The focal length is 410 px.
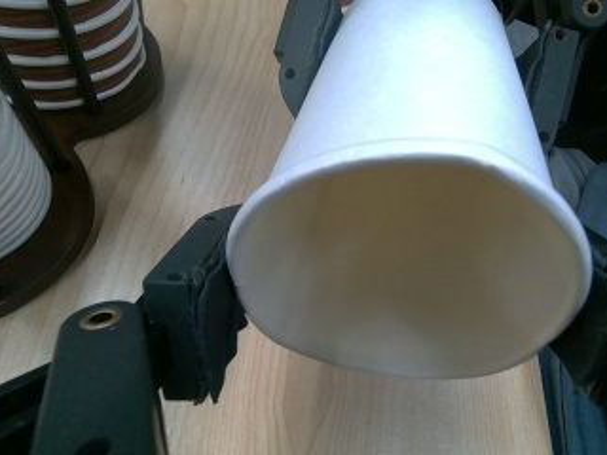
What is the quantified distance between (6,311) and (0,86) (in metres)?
0.091

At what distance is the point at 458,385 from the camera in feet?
0.653

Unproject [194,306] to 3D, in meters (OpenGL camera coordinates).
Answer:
(-0.017, -0.013, -0.068)

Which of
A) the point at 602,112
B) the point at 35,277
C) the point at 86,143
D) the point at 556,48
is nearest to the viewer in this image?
the point at 556,48

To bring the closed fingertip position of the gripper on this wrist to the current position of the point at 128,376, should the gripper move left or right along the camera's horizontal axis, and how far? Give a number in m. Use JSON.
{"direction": "left", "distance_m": 0.043}

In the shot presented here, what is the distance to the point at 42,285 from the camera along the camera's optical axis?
0.186m

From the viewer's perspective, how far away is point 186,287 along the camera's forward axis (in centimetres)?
6.6

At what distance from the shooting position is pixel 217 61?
276 millimetres

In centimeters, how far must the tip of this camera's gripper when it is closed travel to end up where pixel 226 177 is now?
14.3

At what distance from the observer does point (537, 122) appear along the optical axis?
0.347 ft

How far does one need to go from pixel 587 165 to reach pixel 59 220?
343 mm

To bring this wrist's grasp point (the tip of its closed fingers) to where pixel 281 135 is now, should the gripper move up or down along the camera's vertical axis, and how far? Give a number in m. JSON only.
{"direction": "up", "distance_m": 0.063}

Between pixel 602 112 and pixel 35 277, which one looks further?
pixel 602 112

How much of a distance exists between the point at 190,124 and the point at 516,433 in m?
0.242

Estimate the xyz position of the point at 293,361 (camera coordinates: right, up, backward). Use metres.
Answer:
(-0.004, -0.063, -0.193)

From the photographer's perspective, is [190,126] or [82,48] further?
[190,126]

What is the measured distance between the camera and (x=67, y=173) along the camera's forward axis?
207 millimetres

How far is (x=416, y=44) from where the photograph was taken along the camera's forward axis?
7.3cm

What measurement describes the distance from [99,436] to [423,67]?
6.9cm

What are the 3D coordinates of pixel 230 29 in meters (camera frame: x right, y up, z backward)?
(-0.051, 0.140, -0.293)

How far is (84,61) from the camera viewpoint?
7.81 inches

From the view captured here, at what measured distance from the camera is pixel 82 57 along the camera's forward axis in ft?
0.645

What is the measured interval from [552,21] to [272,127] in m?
0.179

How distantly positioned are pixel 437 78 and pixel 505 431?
193 mm

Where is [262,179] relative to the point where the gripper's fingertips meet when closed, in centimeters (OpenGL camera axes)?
(-4.3, 3.4, -12.7)

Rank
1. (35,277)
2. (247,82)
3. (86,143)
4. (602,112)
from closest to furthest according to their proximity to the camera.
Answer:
(35,277) < (86,143) < (247,82) < (602,112)
